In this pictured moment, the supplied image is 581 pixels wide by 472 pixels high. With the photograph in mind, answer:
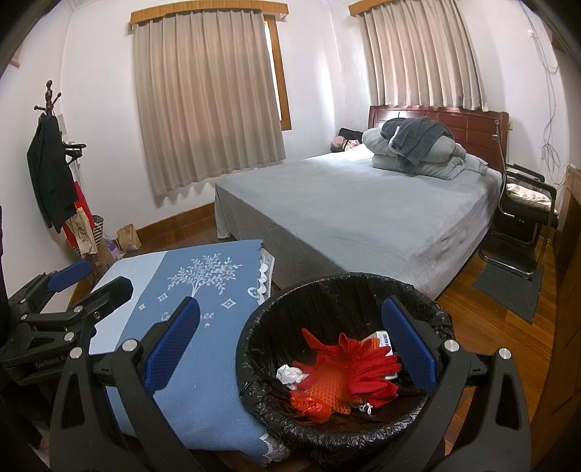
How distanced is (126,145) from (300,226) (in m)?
2.031

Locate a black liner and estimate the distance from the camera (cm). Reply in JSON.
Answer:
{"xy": [326, 290], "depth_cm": 43.2}

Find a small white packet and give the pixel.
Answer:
[382, 335]

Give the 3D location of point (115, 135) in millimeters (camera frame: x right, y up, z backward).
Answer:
(-1738, 1007, -1497)

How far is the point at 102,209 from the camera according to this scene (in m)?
1.667

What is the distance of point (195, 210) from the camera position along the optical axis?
2256mm

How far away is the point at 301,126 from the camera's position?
2.588 m

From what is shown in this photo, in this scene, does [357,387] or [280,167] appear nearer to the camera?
[357,387]

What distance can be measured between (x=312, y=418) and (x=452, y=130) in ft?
8.011

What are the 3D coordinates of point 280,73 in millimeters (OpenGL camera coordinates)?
(-138, 1985, -2146)

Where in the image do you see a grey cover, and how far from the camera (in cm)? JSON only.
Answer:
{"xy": [363, 203], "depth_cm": 92.5}

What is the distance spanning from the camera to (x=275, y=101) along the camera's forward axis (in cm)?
219.5

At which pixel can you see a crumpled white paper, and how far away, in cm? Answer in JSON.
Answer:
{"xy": [288, 374], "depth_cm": 36.8}

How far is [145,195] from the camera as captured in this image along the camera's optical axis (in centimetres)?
191.6

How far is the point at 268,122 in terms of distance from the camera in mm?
2252

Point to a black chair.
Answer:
[523,210]

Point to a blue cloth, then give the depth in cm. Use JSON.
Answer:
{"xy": [203, 290], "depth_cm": 48.1}

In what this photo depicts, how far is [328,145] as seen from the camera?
288.0 cm

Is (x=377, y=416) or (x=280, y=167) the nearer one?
(x=377, y=416)

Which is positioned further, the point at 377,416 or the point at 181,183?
the point at 181,183

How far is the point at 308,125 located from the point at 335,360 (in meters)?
2.828

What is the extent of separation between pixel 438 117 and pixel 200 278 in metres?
2.476

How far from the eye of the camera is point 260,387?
0.795 ft
